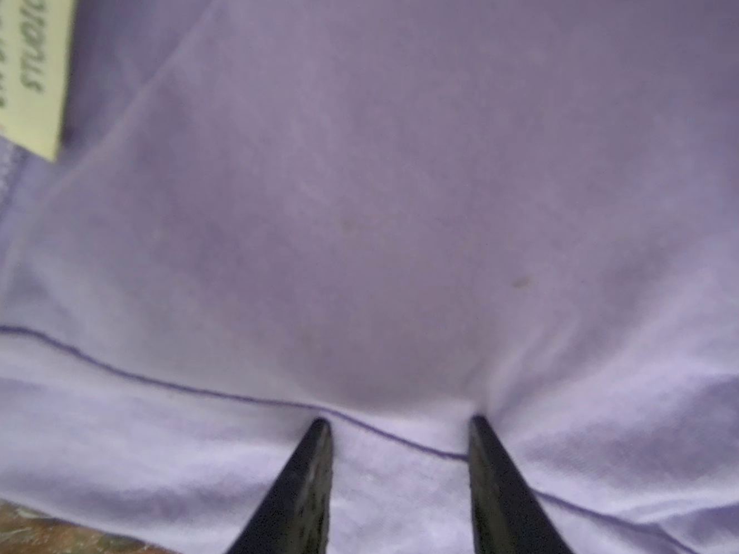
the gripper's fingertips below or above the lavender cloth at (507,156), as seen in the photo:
below
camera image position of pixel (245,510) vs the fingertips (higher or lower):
lower
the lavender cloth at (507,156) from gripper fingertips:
7.1 cm
